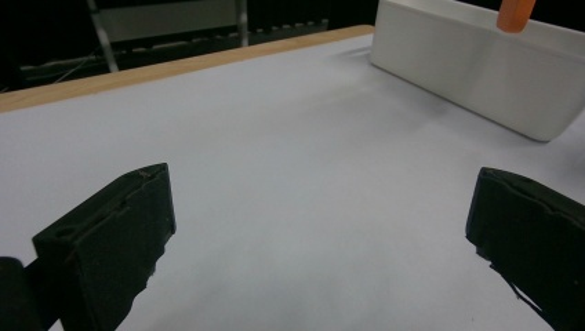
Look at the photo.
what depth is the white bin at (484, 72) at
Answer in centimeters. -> I'd estimate 34.2 centimeters.
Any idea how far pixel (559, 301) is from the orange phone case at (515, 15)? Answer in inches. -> They're about 10.1 inches apart.
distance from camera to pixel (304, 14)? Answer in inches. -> The depth is 102.7 inches.
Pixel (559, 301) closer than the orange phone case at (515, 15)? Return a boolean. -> true
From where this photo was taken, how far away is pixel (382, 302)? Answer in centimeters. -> I'd estimate 18.6 centimeters.
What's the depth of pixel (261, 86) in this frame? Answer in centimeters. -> The depth is 39.4 centimeters.
